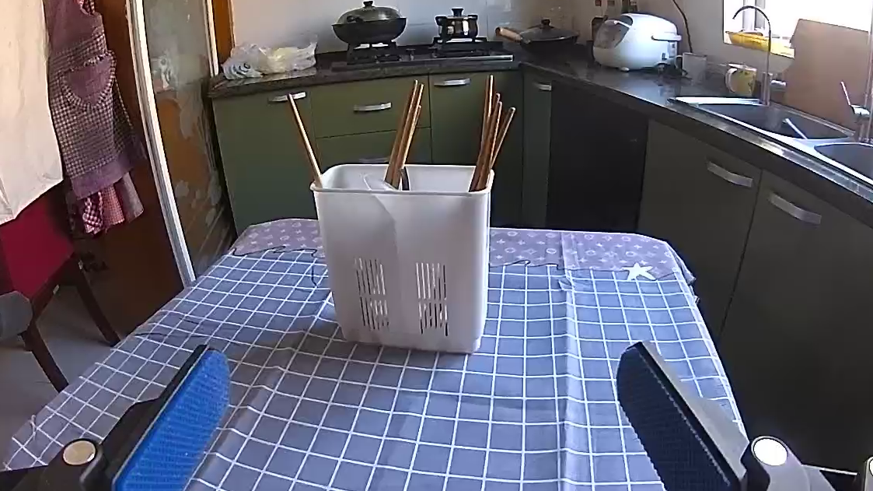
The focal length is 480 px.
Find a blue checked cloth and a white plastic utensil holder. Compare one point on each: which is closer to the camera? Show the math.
Blue checked cloth: at (422, 470), depth ≈ 30.9 cm
White plastic utensil holder: at (408, 256), depth ≈ 38.9 cm
Depths: 30.9 < 38.9
Closer to the camera: blue checked cloth
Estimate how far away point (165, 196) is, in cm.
129.3
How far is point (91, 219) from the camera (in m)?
1.268
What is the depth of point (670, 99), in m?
1.076
